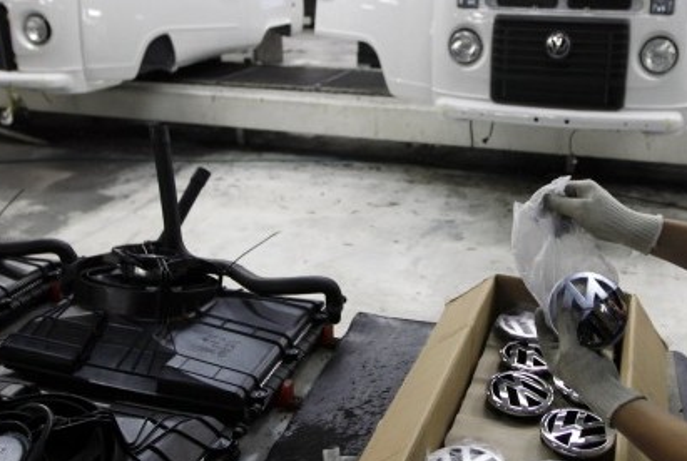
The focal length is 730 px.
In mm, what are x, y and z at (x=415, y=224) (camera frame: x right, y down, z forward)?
(483, -38, 4762)

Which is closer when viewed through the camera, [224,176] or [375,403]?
[375,403]

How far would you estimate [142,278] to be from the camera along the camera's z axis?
2278 millimetres

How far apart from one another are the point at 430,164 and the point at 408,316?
2.81 metres

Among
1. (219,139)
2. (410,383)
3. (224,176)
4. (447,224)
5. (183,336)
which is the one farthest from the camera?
(219,139)

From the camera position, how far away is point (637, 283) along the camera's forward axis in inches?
150

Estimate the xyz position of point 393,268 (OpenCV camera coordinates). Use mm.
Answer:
(294, 213, 4113)

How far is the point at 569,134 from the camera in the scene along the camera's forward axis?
5.01 meters

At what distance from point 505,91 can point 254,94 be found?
252 cm

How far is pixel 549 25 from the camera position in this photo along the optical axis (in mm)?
3973

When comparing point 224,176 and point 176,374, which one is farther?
point 224,176

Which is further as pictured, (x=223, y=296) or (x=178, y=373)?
(x=223, y=296)

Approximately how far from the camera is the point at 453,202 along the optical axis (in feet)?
17.0

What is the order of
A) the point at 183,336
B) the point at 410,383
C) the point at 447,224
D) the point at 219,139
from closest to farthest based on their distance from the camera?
the point at 410,383 → the point at 183,336 → the point at 447,224 → the point at 219,139

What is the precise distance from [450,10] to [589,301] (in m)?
3.16

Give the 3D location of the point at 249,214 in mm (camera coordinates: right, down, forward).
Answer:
(-606, -105, 4994)

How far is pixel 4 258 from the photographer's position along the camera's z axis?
277 centimetres

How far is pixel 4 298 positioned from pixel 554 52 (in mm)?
2959

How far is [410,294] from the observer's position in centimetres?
378

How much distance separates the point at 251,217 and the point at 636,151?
8.89 ft

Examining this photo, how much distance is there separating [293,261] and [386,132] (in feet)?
5.88

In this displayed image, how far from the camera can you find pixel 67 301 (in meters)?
2.37

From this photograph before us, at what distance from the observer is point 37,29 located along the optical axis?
5.44m
